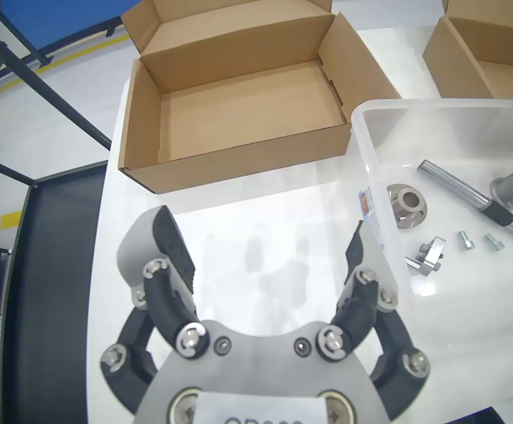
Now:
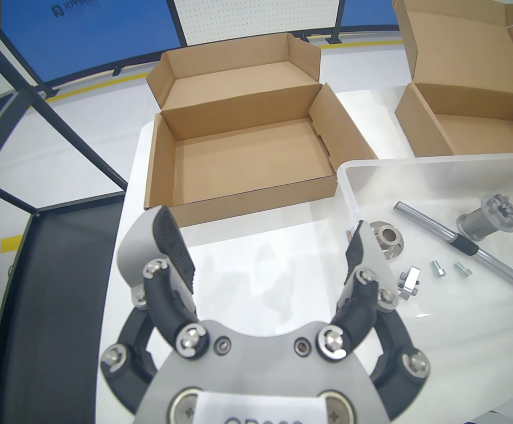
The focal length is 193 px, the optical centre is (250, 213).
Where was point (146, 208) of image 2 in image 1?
[120, 168]
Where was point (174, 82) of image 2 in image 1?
[160, 26]
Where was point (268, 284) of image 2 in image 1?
[265, 255]
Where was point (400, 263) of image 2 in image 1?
[421, 233]
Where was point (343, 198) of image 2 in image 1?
[358, 152]
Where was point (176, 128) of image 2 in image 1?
[160, 77]
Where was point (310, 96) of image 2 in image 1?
[321, 32]
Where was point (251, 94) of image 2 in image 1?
[247, 29]
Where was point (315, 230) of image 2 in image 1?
[321, 195]
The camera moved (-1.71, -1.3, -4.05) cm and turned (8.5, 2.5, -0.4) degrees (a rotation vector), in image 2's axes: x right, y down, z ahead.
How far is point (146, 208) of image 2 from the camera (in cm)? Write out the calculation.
Same point in image 1: (120, 168)
Lens distortion: small
Without the rotation = (120, 168) rotated by (-8.5, -2.5, 0.4) degrees = (111, 196)
Parallax in x = 111 − 146 = -35 px
Pixels from centre = 111 − 250 = -139 px
Depth = (focal length × move right − pixels from centre × move ahead) ÷ parallax = (193 × (-1.71) − (-139) × (-4.05)) ÷ (-35) = (-330.03 − 562.95) ÷ (-35) = -892.98 ÷ (-35) = 25.5 cm
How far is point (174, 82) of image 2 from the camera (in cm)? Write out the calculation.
Same point in image 1: (160, 26)
Lens distortion: too large to triangulate
Depth by eye ≈ 45.7 cm
